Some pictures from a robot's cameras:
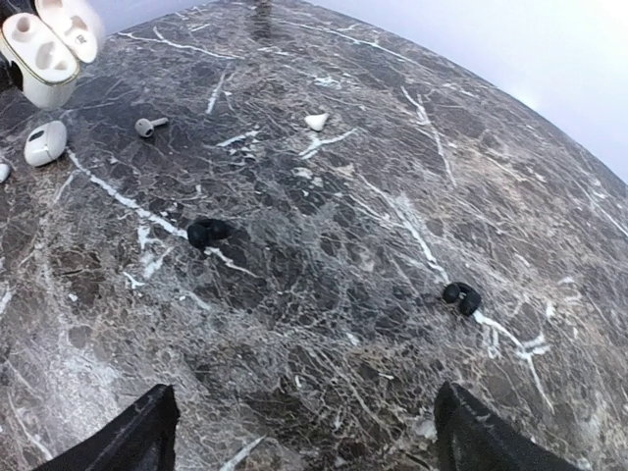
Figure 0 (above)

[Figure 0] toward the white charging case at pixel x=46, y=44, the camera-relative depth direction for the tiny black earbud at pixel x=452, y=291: closer
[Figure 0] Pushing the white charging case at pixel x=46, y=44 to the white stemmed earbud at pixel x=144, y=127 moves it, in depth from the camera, farther
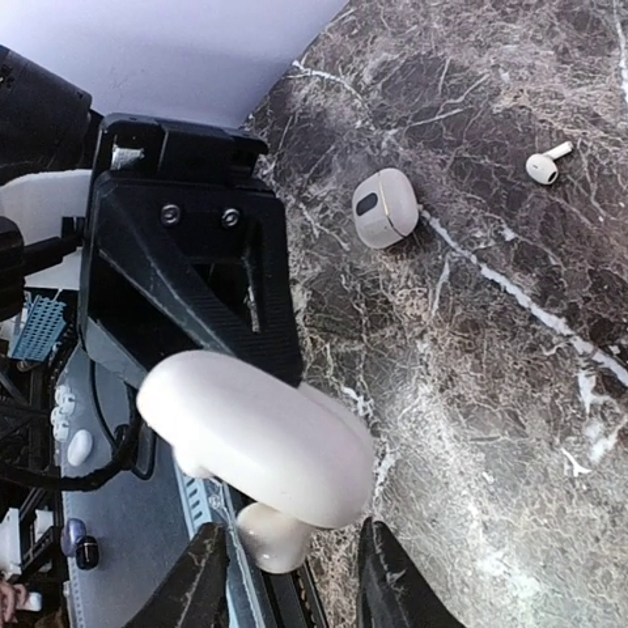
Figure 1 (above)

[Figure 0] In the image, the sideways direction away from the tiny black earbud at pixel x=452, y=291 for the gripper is left.
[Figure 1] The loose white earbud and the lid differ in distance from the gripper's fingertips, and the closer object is the lid.
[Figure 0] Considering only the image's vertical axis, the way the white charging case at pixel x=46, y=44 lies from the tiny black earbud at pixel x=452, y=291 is up.
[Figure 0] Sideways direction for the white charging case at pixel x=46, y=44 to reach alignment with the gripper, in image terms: right.
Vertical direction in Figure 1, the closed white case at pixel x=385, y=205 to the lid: down.
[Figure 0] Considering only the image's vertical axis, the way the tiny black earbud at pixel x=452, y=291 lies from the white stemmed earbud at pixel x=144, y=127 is down.
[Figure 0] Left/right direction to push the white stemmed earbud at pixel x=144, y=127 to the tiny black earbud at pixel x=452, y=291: right.
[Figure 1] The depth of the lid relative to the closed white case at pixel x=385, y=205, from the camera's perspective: closer.
